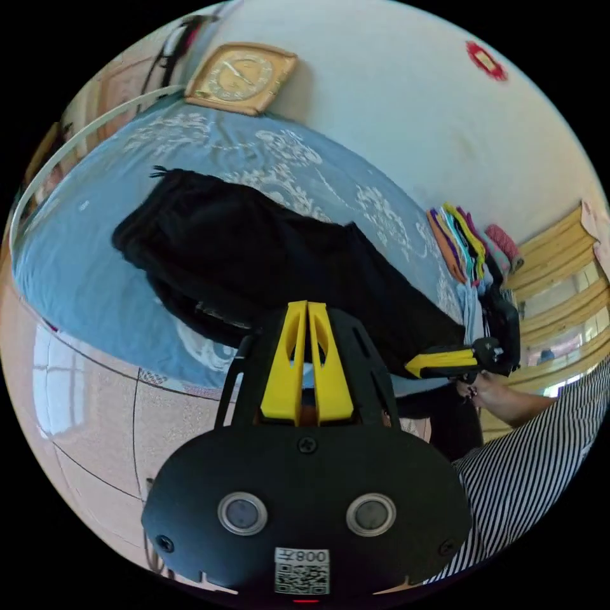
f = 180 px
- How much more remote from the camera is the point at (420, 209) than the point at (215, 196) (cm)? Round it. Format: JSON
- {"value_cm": 90}
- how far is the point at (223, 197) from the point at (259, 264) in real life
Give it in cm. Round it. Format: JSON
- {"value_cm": 15}
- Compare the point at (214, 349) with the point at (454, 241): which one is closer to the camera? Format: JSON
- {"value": "point at (214, 349)"}
